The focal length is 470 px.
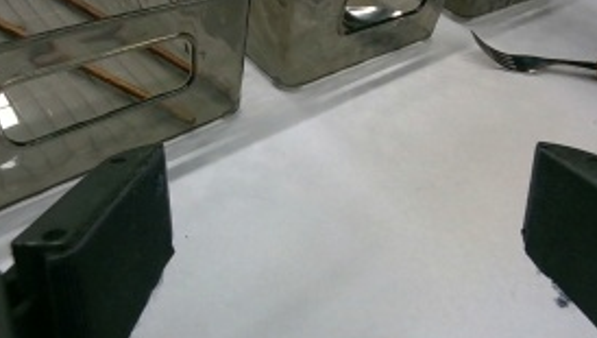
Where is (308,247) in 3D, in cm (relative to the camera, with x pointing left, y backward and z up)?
(-0.4, -21.1, -3.4)

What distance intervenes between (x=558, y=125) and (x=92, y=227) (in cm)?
31.2

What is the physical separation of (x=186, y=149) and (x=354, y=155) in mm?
88

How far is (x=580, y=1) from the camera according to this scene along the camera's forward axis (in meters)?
0.46

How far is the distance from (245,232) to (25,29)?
7.77 inches

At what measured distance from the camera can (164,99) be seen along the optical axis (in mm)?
222

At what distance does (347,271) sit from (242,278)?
0.04m

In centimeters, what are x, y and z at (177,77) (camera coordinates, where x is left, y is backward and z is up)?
(7.1, -27.7, 5.4)

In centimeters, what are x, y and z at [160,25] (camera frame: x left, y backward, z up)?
(5.7, -19.1, 5.9)

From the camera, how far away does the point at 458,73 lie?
330 millimetres

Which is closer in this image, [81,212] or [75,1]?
[81,212]

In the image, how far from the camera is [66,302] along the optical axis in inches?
2.56

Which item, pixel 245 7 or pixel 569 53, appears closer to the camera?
pixel 245 7

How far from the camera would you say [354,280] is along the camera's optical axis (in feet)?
0.67

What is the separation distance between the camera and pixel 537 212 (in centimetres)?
9.5

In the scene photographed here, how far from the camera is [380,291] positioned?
20.2 cm

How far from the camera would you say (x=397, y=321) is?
19.3cm

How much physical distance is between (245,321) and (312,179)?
81 millimetres

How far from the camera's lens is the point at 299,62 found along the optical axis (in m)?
0.27

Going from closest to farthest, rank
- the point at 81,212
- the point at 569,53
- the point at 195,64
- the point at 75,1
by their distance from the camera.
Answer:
the point at 81,212 < the point at 195,64 < the point at 75,1 < the point at 569,53

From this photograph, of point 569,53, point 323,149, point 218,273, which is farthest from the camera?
point 569,53

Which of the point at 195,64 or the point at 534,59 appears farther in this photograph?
the point at 534,59

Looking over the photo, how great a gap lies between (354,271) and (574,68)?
0.28 meters
